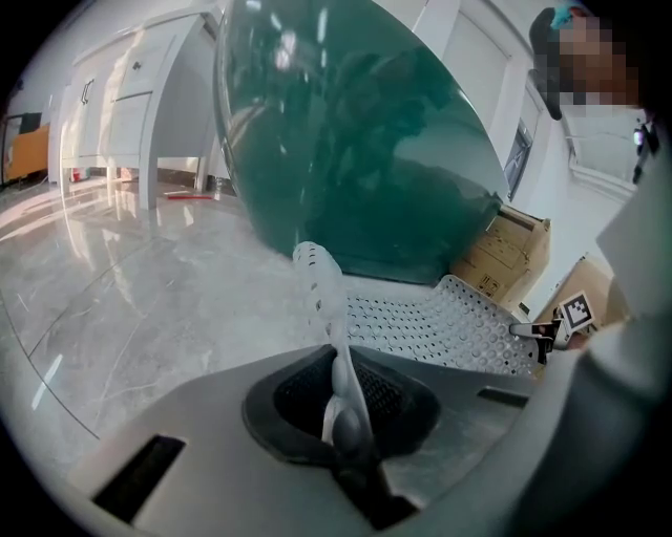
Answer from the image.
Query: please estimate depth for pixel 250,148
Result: Close to 24.3 cm.
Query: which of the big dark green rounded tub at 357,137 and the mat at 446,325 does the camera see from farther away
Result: the mat
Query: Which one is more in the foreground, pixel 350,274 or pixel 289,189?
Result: Pixel 289,189 is the nearer one.
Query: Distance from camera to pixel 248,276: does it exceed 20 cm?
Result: yes
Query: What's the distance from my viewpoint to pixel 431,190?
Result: That's 32.1 cm.
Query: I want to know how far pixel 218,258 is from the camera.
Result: The camera is 32.1 cm from pixel 218,258.
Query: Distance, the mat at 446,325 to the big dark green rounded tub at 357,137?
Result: About 54.2 cm, straight-line.
